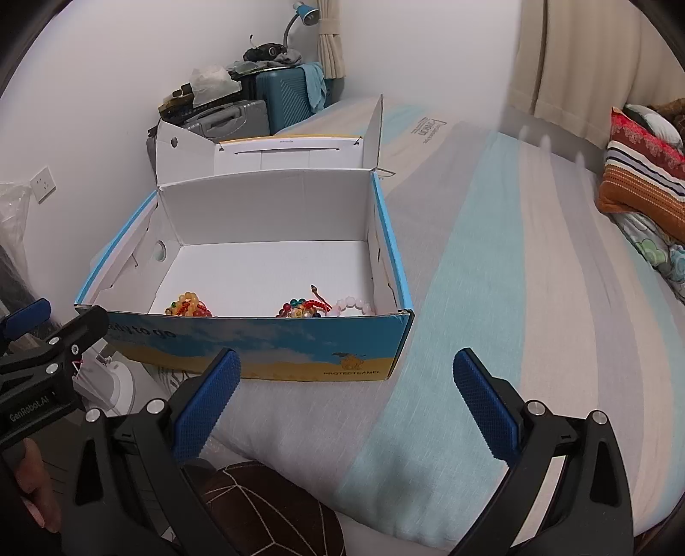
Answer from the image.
Query: distance from camera to the spot at (546, 249)?
A. 376.1 centimetres
B. 181.9 centimetres
C. 42.5 centimetres
D. 88.0 centimetres
Result: C
Query: Measure how far the spot at (415, 276) and the spot at (363, 83) are from each other.
A. 122.1 centimetres
B. 206.3 centimetres
C. 348.7 centimetres
Result: A
Query: the depth at the spot at (415, 276)?
A. 154.7 centimetres
B. 320.5 centimetres
C. 74.7 centimetres
D. 36.0 centimetres
Result: D
Query: distance camera the spot at (424, 306)
A. 60.5 centimetres
B. 210.9 centimetres
C. 112.9 centimetres
D. 32.4 centimetres
Result: D
